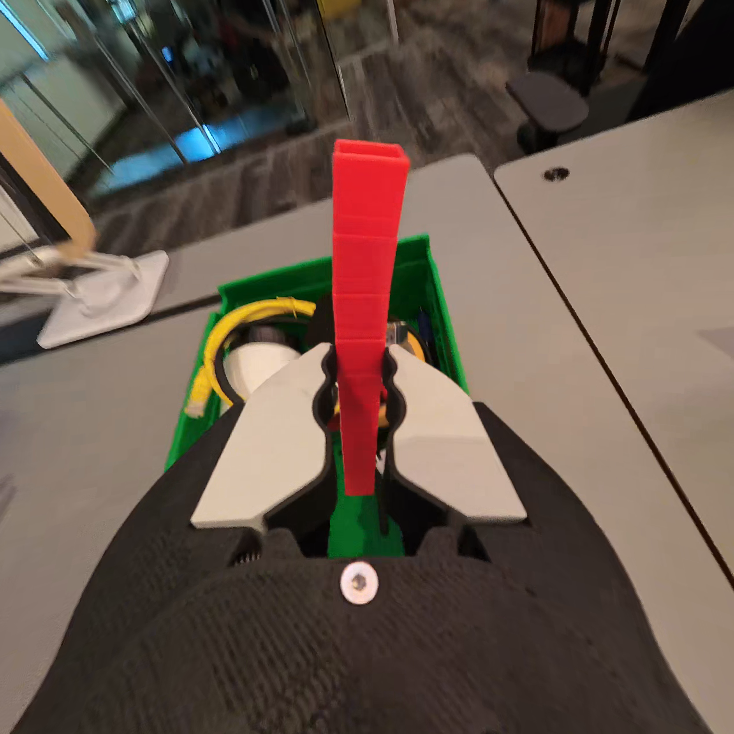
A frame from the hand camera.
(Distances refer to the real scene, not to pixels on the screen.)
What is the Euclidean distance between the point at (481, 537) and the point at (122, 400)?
~497 mm
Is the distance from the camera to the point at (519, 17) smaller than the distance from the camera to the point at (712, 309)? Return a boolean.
False
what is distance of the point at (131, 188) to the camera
~2858 mm
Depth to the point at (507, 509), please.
~66 mm
